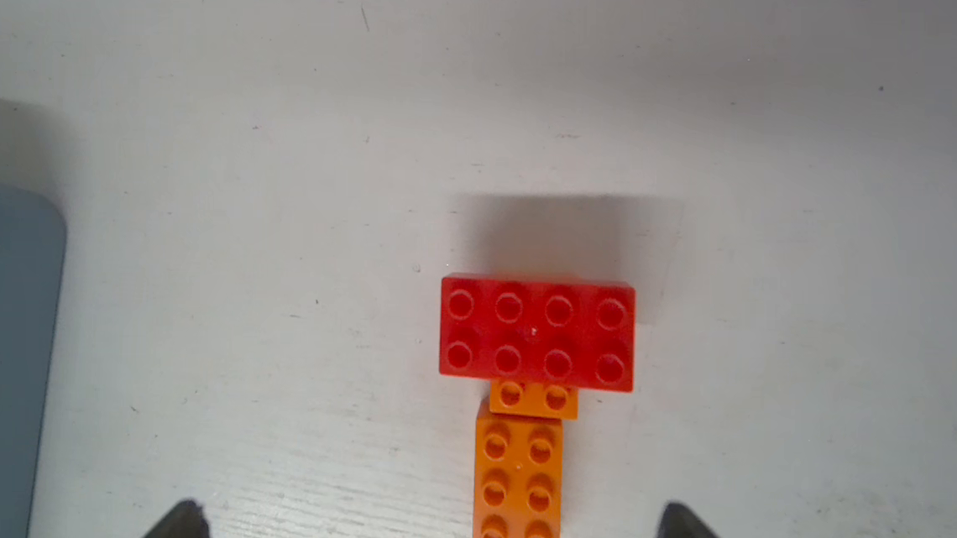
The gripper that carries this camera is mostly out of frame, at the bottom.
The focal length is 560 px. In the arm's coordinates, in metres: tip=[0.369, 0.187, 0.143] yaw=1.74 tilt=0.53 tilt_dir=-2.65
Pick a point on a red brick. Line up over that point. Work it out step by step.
Red brick: pixel (535, 332)
Going straight down, the gripper lands at: (474, 384)
Offset right in the image ≈ 0.020 m
Offset up in the image ≈ 0.018 m
Image right, in the arm's axes = (cos(yaw), sin(yaw)) = (cos(1.74), sin(1.74)) = (-0.168, 0.986)
Image up, in the arm's axes = (-sin(yaw), cos(yaw)) = (-0.986, -0.168)
Move = offset right × image right + offset up × image up = 0.020 × (-0.168, 0.986) + 0.018 × (-0.986, -0.168) = (-0.021, 0.017) m
Goal = tip + move = (0.369, 0.187) + (-0.021, 0.017) = (0.348, 0.204) m
Length of the move = √((-0.021)² + 0.017²) = 0.027 m
Already lined up (within 0.02 m)? 0.027 ≥ 0.02, so no
